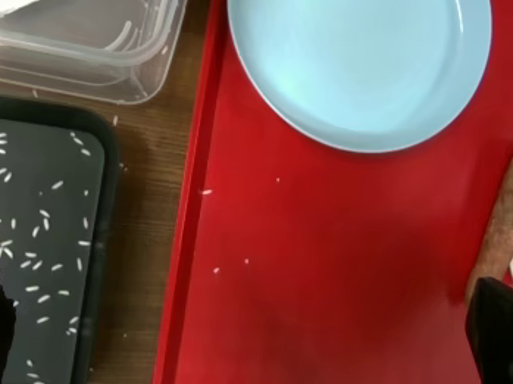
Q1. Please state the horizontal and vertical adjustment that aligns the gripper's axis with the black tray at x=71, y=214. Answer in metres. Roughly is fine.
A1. Shift 0.10 metres left and 0.09 metres down.

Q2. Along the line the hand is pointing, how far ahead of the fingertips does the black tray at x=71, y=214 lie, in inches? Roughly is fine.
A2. I'd say 6 inches.

